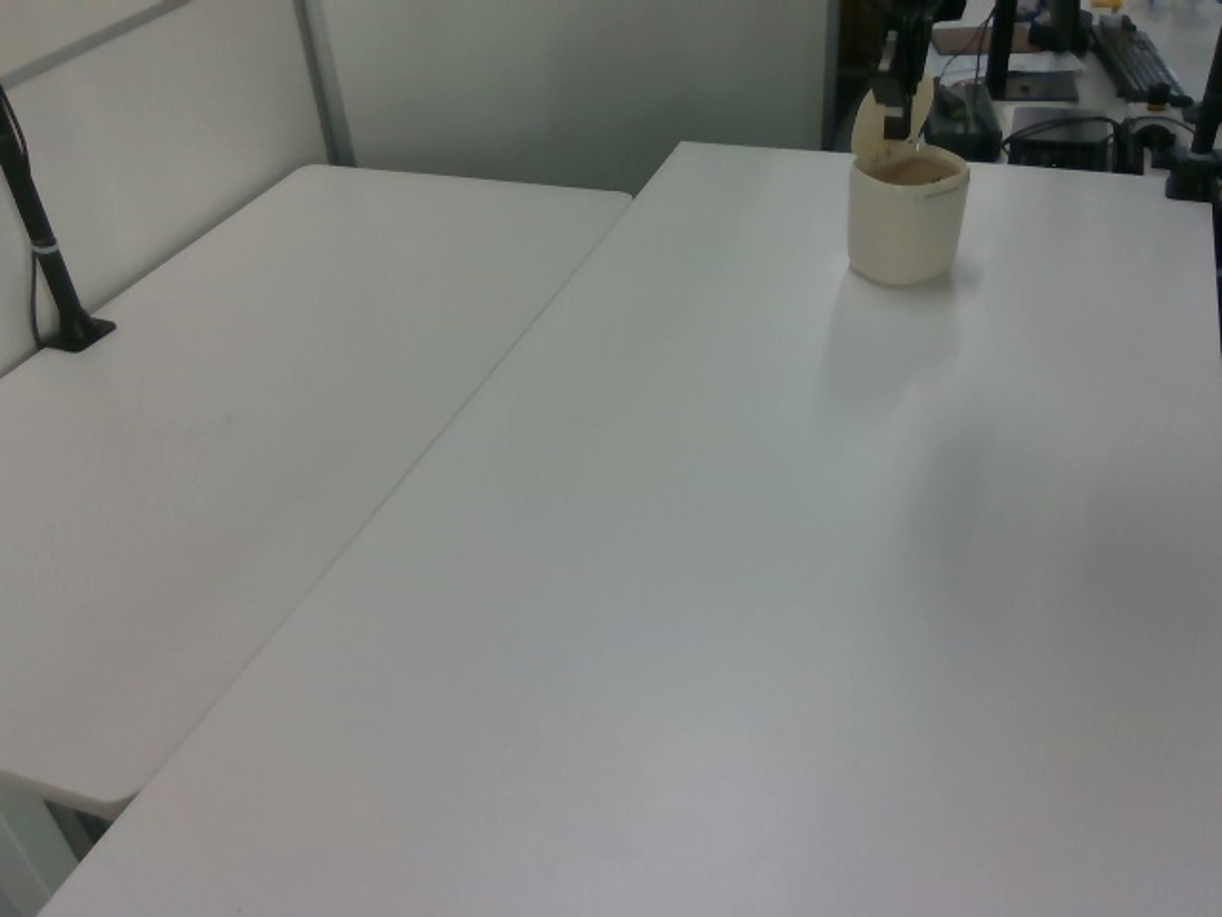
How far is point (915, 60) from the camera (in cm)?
103.4
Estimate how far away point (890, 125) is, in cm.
108.6
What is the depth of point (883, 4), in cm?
99.8
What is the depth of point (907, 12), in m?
0.993
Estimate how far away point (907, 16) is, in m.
0.995
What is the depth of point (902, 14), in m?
0.995
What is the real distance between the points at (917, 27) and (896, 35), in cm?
3.9
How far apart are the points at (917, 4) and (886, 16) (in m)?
0.027
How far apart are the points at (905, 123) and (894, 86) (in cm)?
7.1
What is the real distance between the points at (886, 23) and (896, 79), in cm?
4.8
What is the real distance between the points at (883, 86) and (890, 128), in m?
0.066
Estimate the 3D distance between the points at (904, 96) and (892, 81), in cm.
3.3
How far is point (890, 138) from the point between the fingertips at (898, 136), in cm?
0.9
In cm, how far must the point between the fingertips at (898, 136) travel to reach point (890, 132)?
1.8
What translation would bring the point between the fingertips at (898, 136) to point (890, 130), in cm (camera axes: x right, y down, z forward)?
-1.1, -0.1, -1.5
